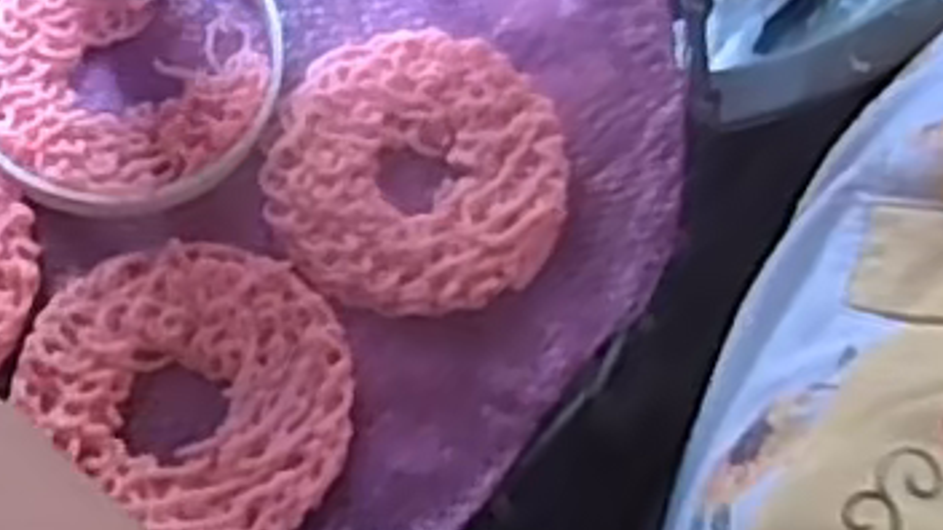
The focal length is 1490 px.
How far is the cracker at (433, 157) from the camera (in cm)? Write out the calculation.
Edges: (260, 173), (570, 173)
Real span ~ 8.1 cm
Apparent span = 570 - 260 = 310 px
Depth = focal length * real span / apparent span = 1490 * 8.1 / 310 = 38.9 cm
